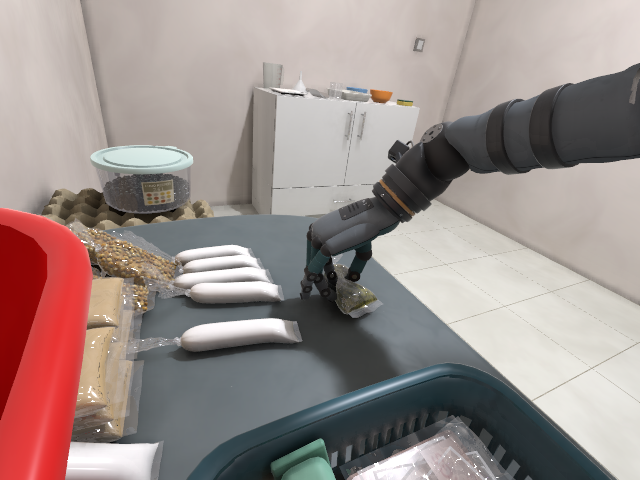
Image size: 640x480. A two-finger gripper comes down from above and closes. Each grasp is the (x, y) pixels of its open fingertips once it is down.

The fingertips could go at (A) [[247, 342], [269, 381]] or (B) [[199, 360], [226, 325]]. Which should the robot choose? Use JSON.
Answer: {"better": "B", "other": "finger_hits_object"}

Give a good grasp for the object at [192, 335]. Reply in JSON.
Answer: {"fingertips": [[216, 322], [228, 363]]}

